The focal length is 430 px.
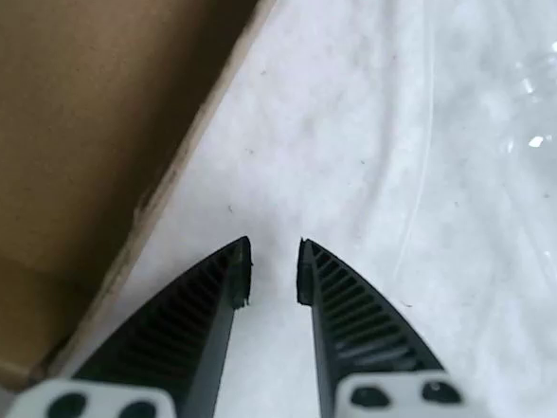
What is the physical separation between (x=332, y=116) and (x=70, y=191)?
0.329ft

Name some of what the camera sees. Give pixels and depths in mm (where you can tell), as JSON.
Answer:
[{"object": "clear bottle", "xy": [534, 172]}, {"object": "box wall", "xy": [87, 125], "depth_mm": 150}]

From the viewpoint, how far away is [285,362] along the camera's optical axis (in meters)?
0.162

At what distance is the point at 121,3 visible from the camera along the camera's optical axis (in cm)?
15.2

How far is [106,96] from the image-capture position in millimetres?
151

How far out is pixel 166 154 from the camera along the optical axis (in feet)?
0.510

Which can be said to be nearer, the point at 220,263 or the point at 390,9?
the point at 220,263

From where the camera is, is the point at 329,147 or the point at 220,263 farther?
the point at 329,147

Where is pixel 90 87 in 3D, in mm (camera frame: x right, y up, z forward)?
(-65, 42, 151)

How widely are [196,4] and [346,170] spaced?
8.3 cm

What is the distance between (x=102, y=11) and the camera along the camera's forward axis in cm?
15.1

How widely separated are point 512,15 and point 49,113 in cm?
18.7

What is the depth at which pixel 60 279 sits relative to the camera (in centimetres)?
14.8

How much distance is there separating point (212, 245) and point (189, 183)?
0.025m

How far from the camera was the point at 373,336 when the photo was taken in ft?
0.305

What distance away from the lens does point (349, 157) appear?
0.559 ft

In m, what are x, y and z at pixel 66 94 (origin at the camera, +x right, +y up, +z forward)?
(-0.073, 0.039, 0.149)
